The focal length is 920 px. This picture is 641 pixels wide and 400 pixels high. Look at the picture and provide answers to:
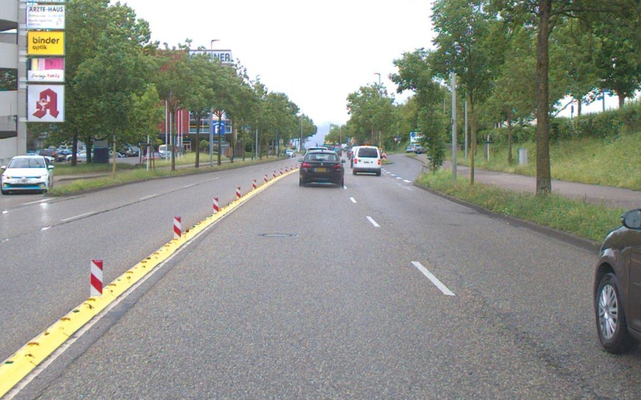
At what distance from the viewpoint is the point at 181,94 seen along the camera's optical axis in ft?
201

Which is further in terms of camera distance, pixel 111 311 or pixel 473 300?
pixel 473 300

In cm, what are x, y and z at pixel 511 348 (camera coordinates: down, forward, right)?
(110, 729, 149)

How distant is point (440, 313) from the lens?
29.0ft

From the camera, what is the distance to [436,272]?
1189cm

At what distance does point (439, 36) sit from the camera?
105ft

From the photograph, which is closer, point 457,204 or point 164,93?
point 457,204

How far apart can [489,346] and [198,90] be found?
54.2 metres

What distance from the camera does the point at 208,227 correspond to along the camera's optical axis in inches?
697

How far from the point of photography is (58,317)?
8.46 metres

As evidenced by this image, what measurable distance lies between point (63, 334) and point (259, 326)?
1.68 meters

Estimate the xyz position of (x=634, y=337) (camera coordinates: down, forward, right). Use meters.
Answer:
(0.98, 7.00, 2.35)

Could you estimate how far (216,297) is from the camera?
9.55 metres

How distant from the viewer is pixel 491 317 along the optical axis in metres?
8.58

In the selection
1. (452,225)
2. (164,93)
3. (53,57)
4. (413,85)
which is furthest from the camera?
(53,57)

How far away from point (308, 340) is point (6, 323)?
2752mm

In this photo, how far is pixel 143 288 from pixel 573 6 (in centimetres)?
1608

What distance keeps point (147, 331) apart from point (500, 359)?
289 cm

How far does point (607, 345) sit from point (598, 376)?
4.10ft

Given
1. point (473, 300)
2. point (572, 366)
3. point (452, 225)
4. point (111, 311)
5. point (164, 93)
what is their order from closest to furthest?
point (572, 366) < point (111, 311) < point (473, 300) < point (452, 225) < point (164, 93)

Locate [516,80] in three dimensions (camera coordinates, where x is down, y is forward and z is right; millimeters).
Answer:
(-6597, 53100, 11341)

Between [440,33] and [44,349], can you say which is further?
[440,33]

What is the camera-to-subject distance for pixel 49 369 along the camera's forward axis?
6.46 metres
